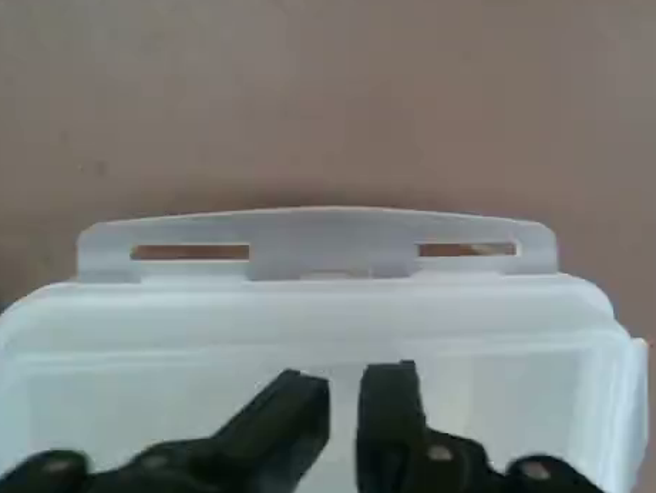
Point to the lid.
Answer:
(299, 318)

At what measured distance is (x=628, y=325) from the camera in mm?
342

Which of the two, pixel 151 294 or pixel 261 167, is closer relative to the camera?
pixel 151 294

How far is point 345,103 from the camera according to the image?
28.7 centimetres

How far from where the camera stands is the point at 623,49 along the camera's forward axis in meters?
0.30

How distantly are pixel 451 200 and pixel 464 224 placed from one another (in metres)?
0.02

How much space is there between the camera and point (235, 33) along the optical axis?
272 millimetres

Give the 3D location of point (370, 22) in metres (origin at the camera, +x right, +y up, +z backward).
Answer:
(0.022, 0.116, -0.278)

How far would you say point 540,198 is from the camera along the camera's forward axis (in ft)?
1.03

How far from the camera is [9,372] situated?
186mm

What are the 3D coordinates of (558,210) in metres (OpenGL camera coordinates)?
(0.137, 0.021, -0.316)

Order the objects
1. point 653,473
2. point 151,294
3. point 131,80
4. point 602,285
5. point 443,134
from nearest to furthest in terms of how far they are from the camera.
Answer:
point 151,294 < point 131,80 < point 443,134 < point 602,285 < point 653,473

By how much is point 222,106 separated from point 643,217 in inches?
10.16

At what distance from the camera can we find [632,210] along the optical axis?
12.69 inches

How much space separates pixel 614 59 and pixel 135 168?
270mm

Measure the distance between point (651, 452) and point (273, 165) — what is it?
0.32 meters

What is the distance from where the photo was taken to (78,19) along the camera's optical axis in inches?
10.35
